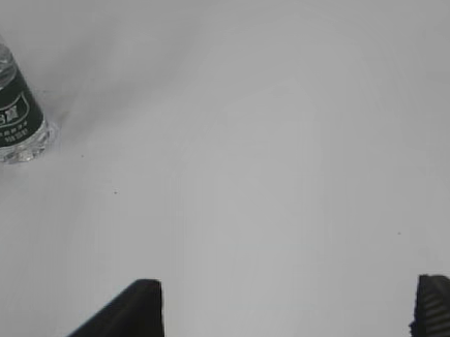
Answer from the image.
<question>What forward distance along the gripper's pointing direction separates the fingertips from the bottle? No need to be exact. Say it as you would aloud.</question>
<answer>eleven inches</answer>
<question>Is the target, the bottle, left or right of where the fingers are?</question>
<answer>left</answer>
